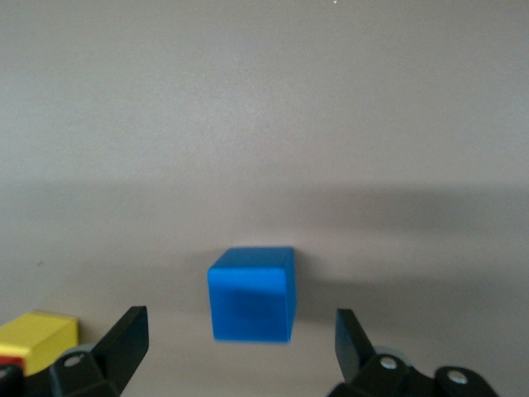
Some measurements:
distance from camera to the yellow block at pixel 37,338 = 24.9 centimetres
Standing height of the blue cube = 5.0 centimetres
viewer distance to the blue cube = 19.5 centimetres
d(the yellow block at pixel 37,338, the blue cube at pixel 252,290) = 18.7 centimetres
